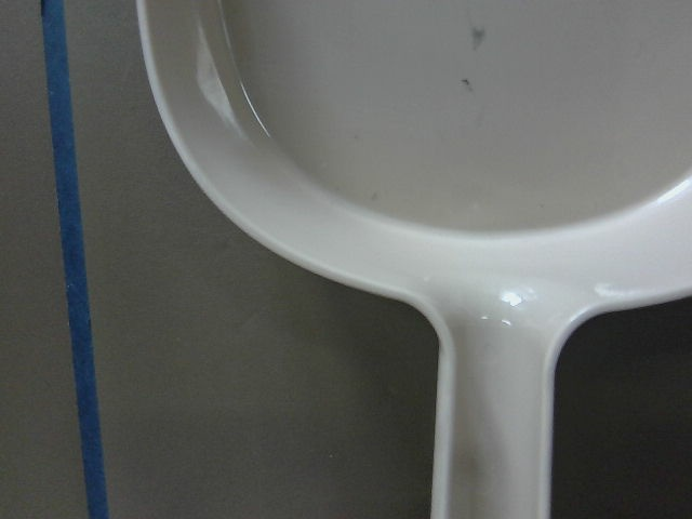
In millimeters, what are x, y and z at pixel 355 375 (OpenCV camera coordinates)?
(4, 47, 207)

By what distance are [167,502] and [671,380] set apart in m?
0.22

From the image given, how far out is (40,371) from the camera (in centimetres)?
22.3

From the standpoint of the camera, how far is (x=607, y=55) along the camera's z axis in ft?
0.58

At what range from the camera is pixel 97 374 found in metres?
0.22

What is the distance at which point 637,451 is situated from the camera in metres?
0.20

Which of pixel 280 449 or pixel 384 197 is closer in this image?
pixel 384 197

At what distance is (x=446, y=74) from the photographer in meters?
0.18

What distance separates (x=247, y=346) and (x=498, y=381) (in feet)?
0.34

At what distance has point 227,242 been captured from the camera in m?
0.20

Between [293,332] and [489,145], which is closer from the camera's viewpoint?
[489,145]

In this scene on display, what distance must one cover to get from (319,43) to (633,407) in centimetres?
18.4

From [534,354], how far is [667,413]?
82 millimetres

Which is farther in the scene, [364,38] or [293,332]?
[293,332]

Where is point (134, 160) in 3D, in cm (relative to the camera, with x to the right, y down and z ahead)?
(-8.6, -4.1, 20.4)

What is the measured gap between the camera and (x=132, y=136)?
0.666 ft

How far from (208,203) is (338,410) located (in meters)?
0.10

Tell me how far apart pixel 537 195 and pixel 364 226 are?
0.213ft

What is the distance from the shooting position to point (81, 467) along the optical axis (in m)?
0.23

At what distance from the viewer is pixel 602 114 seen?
18.0cm

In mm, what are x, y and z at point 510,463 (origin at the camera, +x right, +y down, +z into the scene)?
(50, 61, 152)
